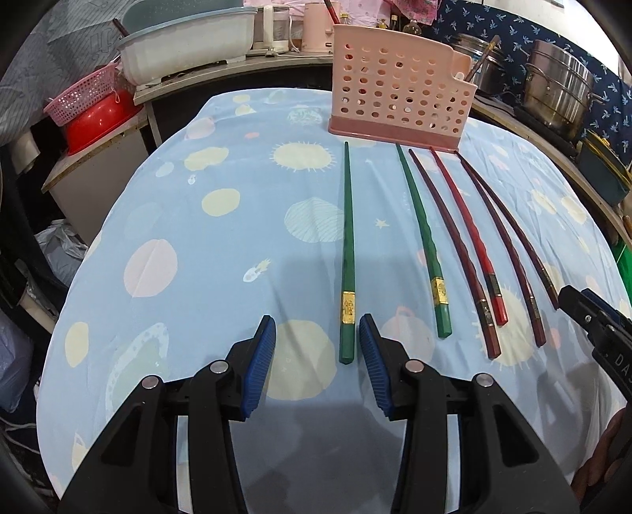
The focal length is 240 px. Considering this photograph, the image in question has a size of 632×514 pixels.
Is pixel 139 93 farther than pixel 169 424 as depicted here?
Yes

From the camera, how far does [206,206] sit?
0.185 m

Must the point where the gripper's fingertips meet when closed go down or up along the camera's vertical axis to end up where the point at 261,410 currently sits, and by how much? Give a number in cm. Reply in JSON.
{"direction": "down", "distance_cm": 3.8}

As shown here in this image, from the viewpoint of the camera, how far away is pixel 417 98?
22.9 centimetres

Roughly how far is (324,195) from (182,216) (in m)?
0.120

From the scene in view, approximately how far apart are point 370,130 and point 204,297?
0.267m

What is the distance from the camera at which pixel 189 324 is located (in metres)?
0.122

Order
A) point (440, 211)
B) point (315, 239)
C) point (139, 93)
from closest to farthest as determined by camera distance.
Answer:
point (315, 239) < point (440, 211) < point (139, 93)

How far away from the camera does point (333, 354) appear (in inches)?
4.68

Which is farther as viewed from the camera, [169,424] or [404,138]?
[404,138]

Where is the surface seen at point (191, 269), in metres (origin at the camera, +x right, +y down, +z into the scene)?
(-0.083, 0.008, 0.146)

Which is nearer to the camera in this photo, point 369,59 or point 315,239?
point 315,239

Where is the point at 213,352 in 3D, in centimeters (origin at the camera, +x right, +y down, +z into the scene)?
(-5.5, 5.1, 11.4)

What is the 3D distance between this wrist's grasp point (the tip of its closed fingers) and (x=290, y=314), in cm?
1.5

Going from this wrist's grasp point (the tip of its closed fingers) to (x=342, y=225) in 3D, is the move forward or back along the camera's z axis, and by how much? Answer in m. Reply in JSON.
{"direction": "forward", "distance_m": 0.048}

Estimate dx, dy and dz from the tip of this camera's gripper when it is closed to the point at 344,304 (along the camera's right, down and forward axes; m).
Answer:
(0.016, -0.008, 0.004)

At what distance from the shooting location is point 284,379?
0.356 ft

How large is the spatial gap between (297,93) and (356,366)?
45.1 cm

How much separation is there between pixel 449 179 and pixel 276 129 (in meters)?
0.222

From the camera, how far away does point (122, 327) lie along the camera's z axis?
11.3 centimetres

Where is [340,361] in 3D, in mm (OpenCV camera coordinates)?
(12, 53, 116)

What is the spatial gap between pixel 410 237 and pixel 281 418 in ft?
0.489

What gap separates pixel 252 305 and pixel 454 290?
130 mm

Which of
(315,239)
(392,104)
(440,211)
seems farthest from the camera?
(392,104)

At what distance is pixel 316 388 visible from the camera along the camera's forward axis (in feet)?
0.348

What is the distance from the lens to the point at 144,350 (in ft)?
0.352

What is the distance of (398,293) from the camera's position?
0.144 meters
